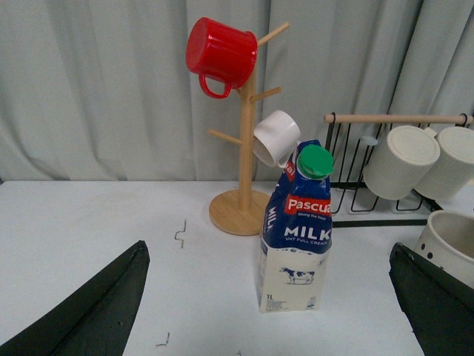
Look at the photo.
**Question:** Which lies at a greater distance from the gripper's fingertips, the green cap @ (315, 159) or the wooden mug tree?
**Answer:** The wooden mug tree.

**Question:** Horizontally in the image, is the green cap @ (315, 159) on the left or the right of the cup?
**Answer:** Right.

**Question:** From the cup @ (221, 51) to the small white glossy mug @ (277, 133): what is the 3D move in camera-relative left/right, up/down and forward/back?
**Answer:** Right by 3.2 inches, down by 3.1 inches and forward by 4.5 inches.

